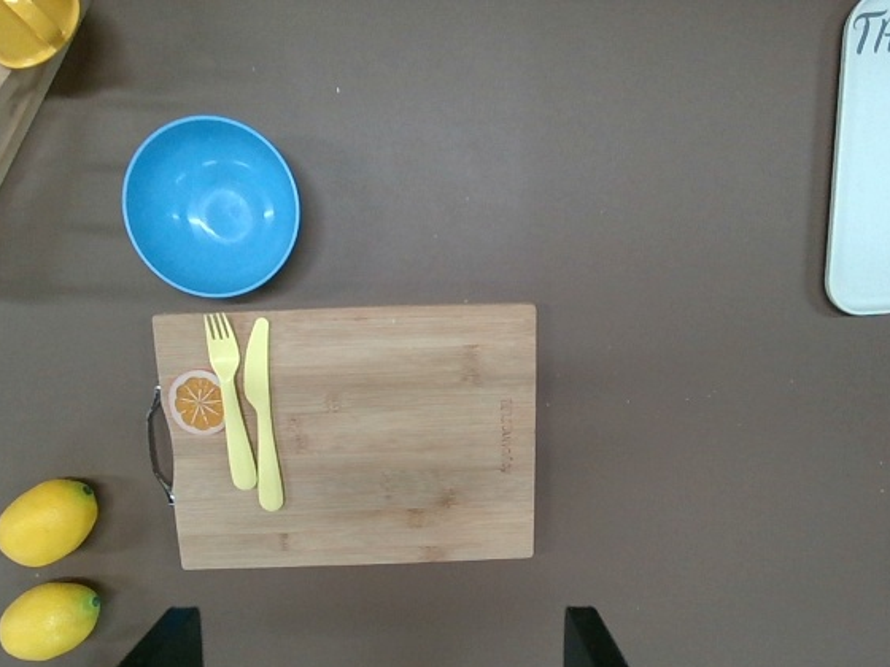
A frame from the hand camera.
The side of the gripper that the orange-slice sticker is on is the left.
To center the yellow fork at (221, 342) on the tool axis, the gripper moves 16.4 cm left and 6.9 cm up.
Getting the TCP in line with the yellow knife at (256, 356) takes 13.5 cm left and 5.7 cm up.
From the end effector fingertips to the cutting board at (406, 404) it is 38.8 cm.
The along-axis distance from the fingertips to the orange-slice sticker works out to 37.7 cm.
